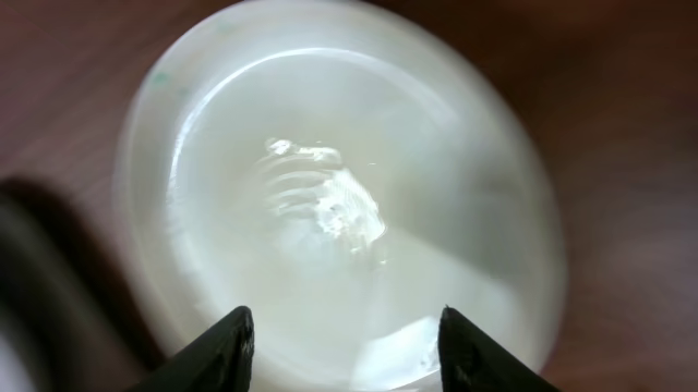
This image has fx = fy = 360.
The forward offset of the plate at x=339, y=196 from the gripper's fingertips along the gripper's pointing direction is 2.8in.
